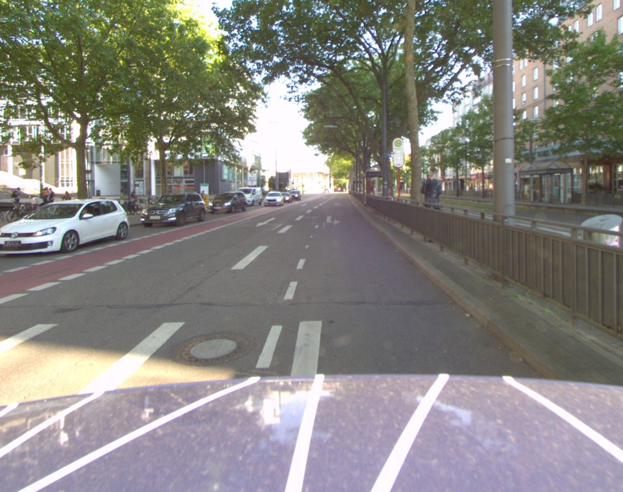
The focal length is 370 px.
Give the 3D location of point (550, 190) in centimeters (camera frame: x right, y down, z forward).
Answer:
(1870, -436, 2791)

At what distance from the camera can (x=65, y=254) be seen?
1016cm

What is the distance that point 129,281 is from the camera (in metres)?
7.43

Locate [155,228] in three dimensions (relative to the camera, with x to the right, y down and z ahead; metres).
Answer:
(-7.67, -0.93, 18.24)

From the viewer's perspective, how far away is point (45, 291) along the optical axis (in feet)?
22.7

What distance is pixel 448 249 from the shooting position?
23.4 feet

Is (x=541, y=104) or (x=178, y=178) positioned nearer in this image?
(x=541, y=104)

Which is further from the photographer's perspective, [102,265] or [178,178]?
[178,178]

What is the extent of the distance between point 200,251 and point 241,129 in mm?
23420

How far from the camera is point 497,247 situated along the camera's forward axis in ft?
16.5

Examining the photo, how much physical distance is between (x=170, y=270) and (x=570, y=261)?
735 centimetres

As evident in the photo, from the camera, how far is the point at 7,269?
352 inches

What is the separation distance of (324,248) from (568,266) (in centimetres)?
715

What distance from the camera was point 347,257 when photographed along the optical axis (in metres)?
9.08

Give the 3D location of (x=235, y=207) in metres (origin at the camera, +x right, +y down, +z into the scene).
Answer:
(-5.76, -3.02, 27.83)

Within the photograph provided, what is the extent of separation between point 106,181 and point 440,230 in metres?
74.0

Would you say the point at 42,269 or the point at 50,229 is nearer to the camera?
the point at 42,269

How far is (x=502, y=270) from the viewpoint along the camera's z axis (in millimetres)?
4982

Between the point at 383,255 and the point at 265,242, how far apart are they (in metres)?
4.30

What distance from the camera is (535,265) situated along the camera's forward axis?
4.06 metres

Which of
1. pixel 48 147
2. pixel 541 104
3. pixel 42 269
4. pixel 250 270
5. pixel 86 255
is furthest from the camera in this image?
pixel 541 104

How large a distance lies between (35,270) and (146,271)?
2.74m

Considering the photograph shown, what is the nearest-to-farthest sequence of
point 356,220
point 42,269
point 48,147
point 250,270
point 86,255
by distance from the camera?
1. point 250,270
2. point 42,269
3. point 86,255
4. point 356,220
5. point 48,147
